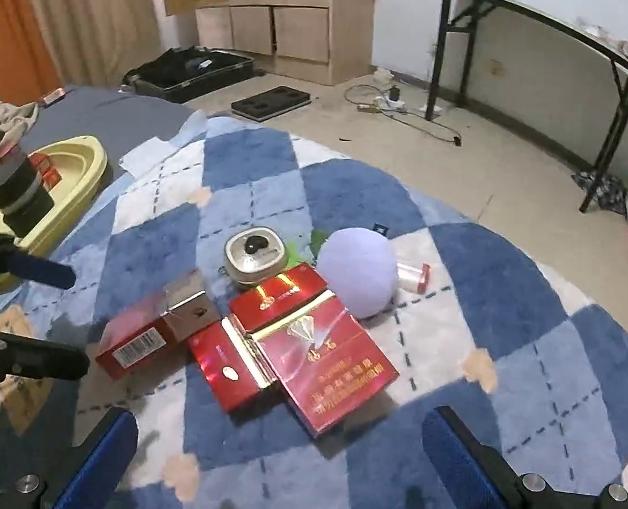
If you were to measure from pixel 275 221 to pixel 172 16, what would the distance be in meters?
2.323

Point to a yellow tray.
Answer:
[71, 189]

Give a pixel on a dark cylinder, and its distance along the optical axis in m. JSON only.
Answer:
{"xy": [20, 192], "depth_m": 0.310}

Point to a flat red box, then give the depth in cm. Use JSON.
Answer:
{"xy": [320, 359], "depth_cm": 18.6}

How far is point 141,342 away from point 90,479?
0.509ft

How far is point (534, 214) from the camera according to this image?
47.84 inches

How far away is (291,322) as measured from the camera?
198mm

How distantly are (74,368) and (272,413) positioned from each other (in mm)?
125

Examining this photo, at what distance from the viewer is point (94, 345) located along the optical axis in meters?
0.251

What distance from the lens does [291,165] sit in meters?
0.379

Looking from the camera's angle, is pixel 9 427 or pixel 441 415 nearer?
pixel 441 415

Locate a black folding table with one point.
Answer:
[544, 14]

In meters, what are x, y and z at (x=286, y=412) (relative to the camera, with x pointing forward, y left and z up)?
(0.207, 0.016, -0.099)

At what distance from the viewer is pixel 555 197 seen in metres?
1.294

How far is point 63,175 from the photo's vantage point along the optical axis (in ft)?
1.471

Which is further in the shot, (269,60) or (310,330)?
(269,60)

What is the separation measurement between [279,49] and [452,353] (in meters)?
2.001

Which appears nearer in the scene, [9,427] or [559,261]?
[9,427]

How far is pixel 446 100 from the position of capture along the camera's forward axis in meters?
1.794

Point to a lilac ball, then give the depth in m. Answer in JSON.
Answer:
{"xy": [360, 271], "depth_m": 0.235}

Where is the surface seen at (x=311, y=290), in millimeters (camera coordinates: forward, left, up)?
(211, 1, -21)

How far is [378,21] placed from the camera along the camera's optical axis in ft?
5.677
